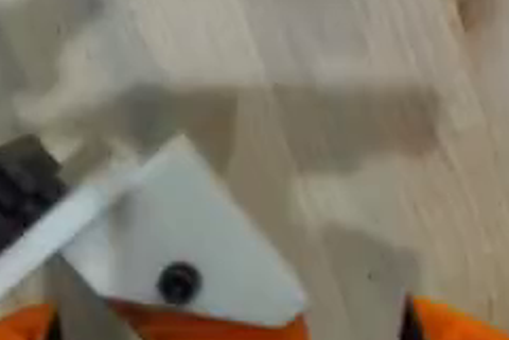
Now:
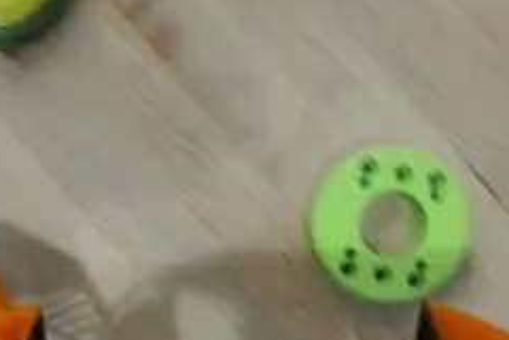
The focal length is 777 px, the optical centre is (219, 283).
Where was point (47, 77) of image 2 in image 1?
out of view
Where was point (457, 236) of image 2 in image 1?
out of view
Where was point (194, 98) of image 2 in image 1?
[476, 87]
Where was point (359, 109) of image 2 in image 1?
out of view
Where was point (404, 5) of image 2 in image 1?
out of view
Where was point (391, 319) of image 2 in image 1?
out of view
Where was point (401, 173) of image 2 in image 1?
out of view
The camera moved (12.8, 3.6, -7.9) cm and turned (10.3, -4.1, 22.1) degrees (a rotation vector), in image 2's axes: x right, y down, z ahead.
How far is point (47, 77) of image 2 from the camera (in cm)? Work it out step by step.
Match in image 1: out of view, so can't triangulate
Depth by eye ≈ 44.5 cm
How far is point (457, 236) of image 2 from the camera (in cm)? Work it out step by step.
Match in image 1: out of view, so can't triangulate
Depth by eye ≈ 42.9 cm
